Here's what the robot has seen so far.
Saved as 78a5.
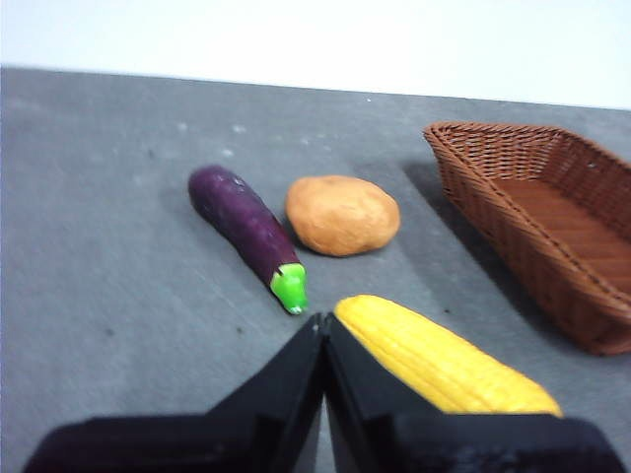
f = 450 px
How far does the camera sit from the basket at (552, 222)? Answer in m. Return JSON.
{"estimate_m": 0.445}

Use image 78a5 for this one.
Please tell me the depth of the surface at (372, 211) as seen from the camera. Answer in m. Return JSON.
{"estimate_m": 0.333}

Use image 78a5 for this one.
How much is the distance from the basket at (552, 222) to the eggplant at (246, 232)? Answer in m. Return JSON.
{"estimate_m": 0.309}

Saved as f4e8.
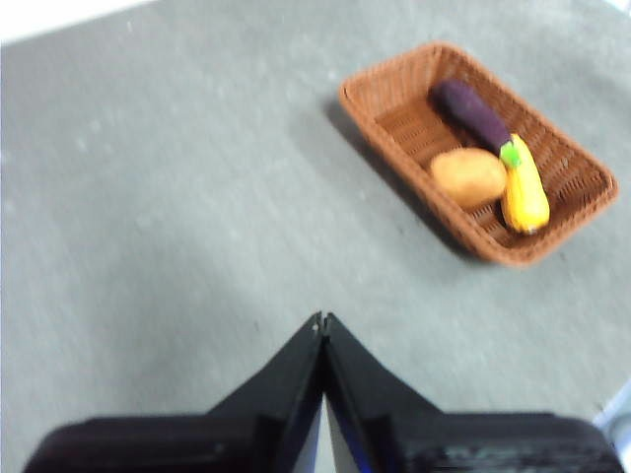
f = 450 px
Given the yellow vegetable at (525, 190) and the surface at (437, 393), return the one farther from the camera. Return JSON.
{"estimate": "yellow vegetable at (525, 190)"}

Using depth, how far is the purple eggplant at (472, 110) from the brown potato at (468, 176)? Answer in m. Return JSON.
{"estimate_m": 0.111}

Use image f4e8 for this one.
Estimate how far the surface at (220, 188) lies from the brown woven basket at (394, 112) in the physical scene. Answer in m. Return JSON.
{"estimate_m": 0.256}

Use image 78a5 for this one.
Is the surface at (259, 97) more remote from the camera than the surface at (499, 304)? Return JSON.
{"estimate": true}

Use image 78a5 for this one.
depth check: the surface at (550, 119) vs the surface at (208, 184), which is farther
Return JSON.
{"estimate": "surface at (550, 119)"}

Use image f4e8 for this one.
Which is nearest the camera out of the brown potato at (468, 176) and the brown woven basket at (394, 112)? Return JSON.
{"estimate": "brown potato"}

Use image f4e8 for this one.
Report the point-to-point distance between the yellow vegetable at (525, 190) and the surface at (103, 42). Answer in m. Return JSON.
{"estimate_m": 0.590}

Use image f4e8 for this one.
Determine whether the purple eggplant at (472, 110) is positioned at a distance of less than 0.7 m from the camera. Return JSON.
{"estimate": true}

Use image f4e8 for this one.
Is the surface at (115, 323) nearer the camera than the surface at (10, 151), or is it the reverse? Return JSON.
{"estimate": "surface at (115, 323)"}

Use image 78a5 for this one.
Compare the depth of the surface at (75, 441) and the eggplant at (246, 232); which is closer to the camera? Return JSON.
{"estimate": "surface at (75, 441)"}

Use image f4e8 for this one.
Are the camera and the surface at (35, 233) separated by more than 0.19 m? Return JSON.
{"estimate": true}

